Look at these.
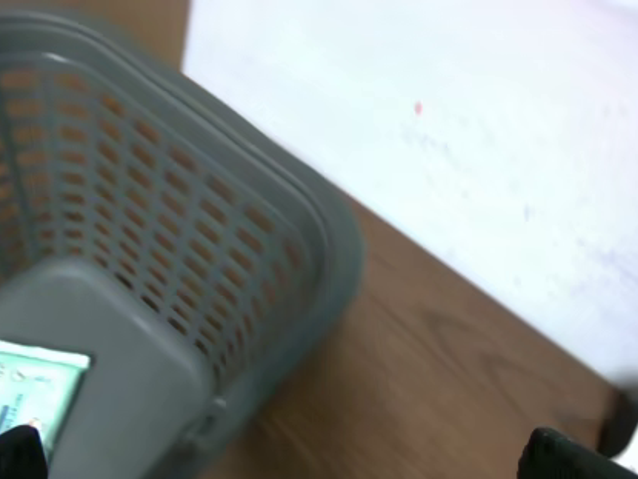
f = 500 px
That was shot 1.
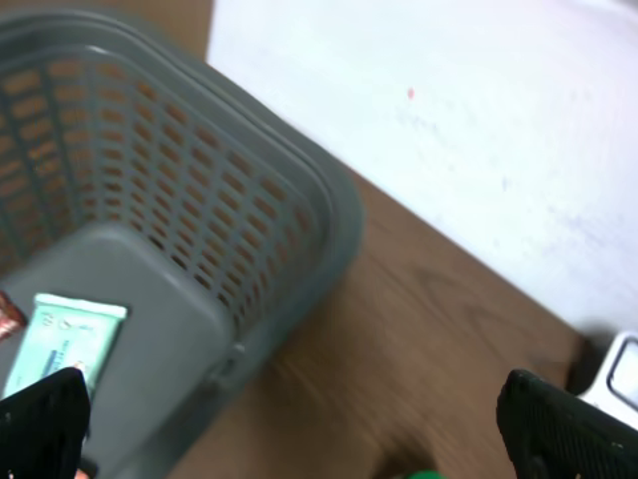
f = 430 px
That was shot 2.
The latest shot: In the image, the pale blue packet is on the left.
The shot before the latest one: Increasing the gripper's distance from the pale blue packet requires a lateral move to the right.
